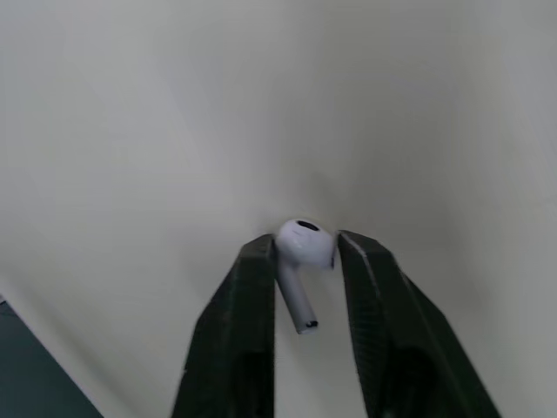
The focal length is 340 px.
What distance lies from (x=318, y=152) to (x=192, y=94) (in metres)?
0.038

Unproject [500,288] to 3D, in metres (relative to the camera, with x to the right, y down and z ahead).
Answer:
(0.068, 0.024, 0.104)

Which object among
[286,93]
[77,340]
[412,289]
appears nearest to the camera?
[412,289]

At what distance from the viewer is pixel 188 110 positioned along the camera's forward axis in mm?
94

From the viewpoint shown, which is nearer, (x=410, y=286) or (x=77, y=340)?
(x=410, y=286)

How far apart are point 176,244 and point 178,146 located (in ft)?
0.102

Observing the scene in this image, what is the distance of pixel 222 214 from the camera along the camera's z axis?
0.104m

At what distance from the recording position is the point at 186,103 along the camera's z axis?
0.306 feet

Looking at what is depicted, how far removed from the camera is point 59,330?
118mm

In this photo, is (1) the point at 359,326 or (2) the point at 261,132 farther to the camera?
(2) the point at 261,132

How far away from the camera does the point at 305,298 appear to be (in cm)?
9.7

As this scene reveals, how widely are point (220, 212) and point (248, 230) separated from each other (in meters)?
0.010

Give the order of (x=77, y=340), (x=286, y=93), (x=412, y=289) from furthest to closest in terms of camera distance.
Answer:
(x=77, y=340) > (x=286, y=93) > (x=412, y=289)

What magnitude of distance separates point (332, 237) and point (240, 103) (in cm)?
4.6

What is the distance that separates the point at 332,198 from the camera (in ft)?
0.328

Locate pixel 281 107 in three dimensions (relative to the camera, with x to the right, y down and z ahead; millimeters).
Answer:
(0, -28, 92)

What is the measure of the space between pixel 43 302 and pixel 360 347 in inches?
4.23

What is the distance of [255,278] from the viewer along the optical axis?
2.86 inches

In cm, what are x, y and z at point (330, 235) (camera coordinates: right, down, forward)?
(1.4, 0.7, 9.9)

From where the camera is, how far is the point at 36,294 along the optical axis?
113 mm

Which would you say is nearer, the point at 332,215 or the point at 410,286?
the point at 410,286

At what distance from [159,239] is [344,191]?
0.059m

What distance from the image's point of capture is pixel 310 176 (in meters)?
0.098
